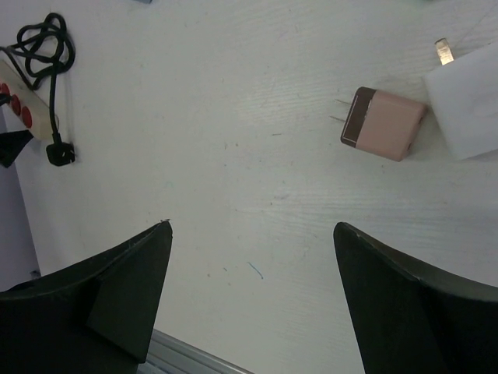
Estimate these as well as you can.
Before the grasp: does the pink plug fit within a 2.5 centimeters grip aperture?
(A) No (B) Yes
(A) No
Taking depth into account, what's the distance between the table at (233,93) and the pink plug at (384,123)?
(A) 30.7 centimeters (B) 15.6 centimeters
(B) 15.6 centimeters
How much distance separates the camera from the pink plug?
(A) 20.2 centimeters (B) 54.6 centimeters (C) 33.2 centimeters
(A) 20.2 centimeters
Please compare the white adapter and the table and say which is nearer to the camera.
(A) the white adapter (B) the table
(A) the white adapter
